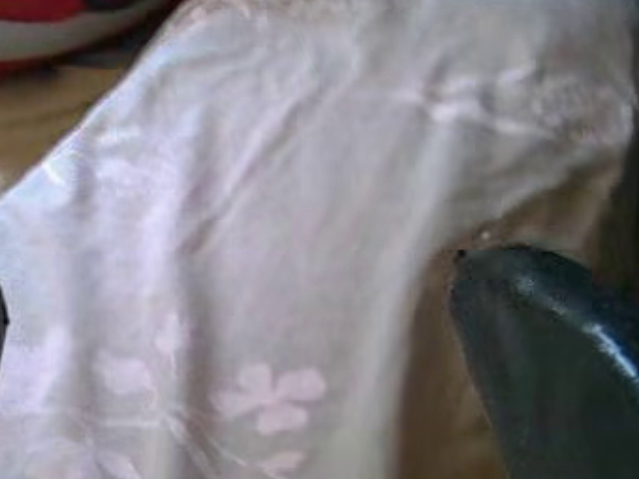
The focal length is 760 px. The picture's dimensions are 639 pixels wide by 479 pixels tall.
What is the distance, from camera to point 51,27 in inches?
27.25

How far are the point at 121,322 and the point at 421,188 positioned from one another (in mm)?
163

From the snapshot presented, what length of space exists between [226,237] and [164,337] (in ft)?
0.246

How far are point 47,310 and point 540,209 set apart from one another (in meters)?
0.247

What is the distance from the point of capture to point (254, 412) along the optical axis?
0.954ft

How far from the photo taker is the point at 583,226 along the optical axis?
388 mm

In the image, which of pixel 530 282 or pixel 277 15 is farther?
pixel 277 15

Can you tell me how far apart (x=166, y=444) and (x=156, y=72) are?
1.119 ft

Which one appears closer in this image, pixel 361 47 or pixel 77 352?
pixel 77 352

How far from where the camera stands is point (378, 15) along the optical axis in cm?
55.2

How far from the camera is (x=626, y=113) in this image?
0.450 meters

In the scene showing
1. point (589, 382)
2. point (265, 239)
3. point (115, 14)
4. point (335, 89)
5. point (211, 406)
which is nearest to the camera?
point (589, 382)

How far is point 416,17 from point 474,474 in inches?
13.91

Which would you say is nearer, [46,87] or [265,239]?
[265,239]

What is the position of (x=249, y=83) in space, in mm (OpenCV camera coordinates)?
(-49, -106, 519)

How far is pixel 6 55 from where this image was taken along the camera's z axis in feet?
2.326

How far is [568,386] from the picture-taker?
79mm

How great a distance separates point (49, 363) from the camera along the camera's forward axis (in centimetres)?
32.9

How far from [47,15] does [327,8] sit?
28.2 centimetres

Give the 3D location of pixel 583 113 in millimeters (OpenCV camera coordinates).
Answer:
(145, -69, 441)

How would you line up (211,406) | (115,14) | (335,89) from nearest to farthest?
(211,406) < (335,89) < (115,14)

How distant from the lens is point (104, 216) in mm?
420

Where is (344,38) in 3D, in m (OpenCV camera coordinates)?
(0.016, -0.140, 0.539)
